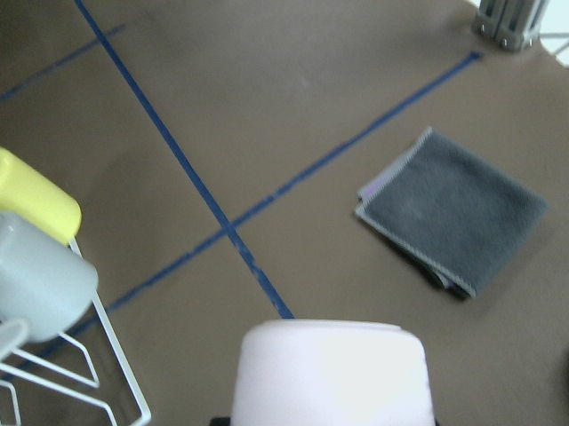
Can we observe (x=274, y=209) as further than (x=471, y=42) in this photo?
No

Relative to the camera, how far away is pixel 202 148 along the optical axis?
1.601ft

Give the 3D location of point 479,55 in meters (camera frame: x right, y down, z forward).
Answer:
(0.225, -0.182, 0.476)

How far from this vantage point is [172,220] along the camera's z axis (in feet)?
1.472

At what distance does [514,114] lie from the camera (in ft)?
1.421

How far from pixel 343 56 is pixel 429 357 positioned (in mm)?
365

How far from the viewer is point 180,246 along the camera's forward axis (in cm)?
43.2

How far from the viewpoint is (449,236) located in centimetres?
37.3

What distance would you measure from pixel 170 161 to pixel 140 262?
12.7 centimetres

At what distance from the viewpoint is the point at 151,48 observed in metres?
0.592

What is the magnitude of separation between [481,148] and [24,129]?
0.577 meters

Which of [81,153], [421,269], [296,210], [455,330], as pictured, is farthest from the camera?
[81,153]

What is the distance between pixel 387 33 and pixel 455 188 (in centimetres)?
24.2

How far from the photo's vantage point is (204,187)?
0.461m

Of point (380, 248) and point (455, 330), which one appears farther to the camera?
point (380, 248)

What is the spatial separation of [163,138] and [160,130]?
0.013 meters

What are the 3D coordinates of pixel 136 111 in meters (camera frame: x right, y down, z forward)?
(-0.195, -0.131, 0.537)

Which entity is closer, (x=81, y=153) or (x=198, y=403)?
(x=198, y=403)

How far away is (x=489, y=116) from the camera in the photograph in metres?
0.438

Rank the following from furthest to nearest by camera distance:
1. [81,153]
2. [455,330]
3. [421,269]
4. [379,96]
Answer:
1. [81,153]
2. [379,96]
3. [421,269]
4. [455,330]

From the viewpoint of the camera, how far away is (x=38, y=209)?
33.6 cm

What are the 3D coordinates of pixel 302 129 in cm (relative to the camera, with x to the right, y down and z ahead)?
(2.0, -9.6, 47.5)

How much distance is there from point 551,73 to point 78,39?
64.8 cm
